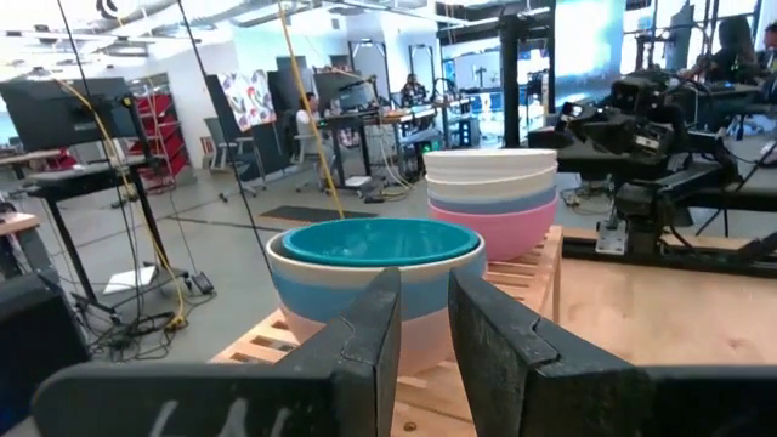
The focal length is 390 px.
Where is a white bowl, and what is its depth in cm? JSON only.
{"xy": [494, 189], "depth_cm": 39.7}
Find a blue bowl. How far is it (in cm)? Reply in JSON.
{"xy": [355, 242], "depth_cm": 37.1}
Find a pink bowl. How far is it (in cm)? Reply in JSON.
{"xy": [514, 231], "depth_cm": 41.7}
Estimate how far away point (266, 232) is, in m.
3.73
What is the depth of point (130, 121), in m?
2.42
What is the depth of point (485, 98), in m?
5.32
